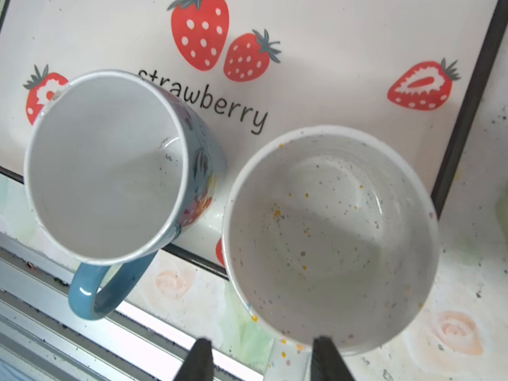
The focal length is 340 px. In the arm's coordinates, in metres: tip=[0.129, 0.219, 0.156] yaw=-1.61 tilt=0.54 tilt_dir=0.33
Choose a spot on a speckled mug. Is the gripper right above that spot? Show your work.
Speckled mug: at (330, 221)
Spot straight below the gripper: (301, 246)
Error right in the picture ≈ 0.019 m
Error up in the picture ≈ 0.017 m
Picture right, in the arm's axes = (cos(yaw), sin(yaw)) = (cos(-1.61), sin(-1.61)) = (-0.039, -0.999)
Picture up, in the arm's axes = (-sin(yaw), cos(yaw)) = (0.999, -0.039)
Move = error right × picture right + error up × picture up = 0.019 × (-0.039, -0.999) + 0.017 × (0.999, -0.039) = (0.016, -0.020) m
Goal = tip + move = (0.129, 0.219) + (0.016, -0.020) = (0.145, 0.199) m
Length of the move = √(0.016² + (-0.020)²) = 0.026 m
Lined up (within 0.02 m)? 0.026 ≥ 0.02, so no
